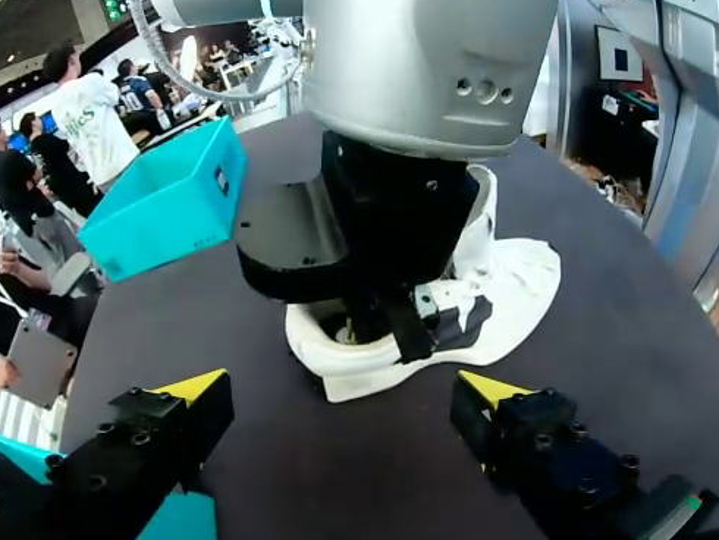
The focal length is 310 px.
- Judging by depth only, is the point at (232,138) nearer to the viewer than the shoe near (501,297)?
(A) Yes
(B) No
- (B) No
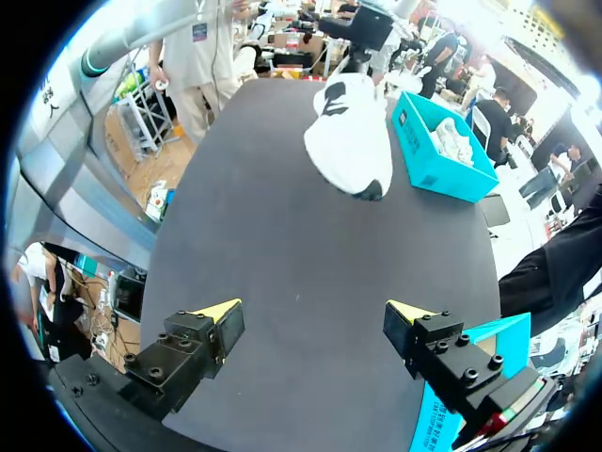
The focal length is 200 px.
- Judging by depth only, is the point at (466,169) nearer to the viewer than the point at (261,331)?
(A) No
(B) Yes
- (A) No
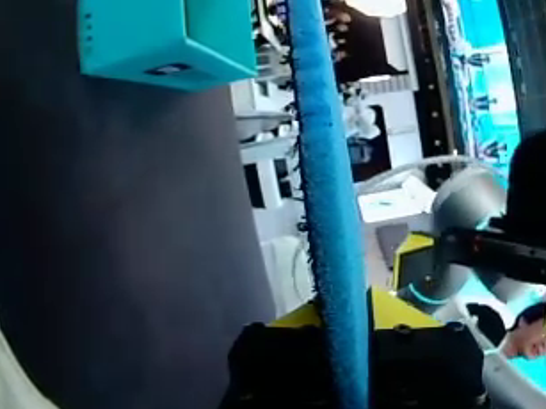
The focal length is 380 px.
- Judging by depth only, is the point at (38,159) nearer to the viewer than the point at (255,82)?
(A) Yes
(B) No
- (A) Yes
